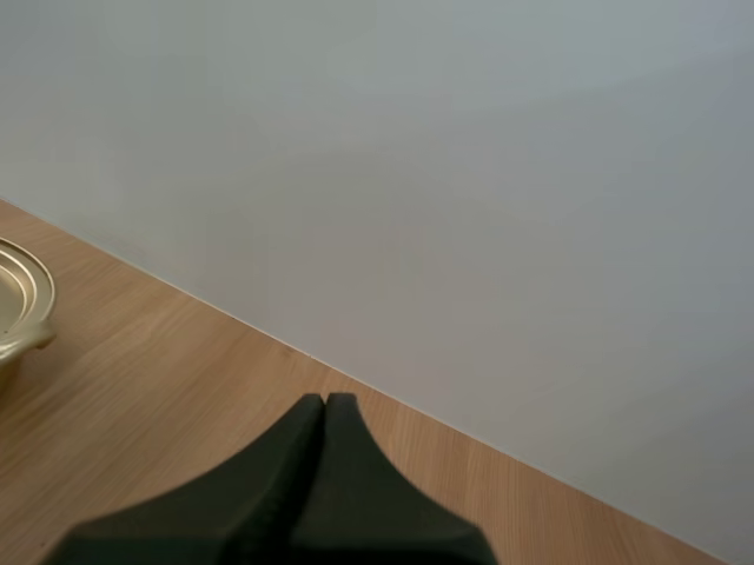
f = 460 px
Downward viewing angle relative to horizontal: 27 degrees
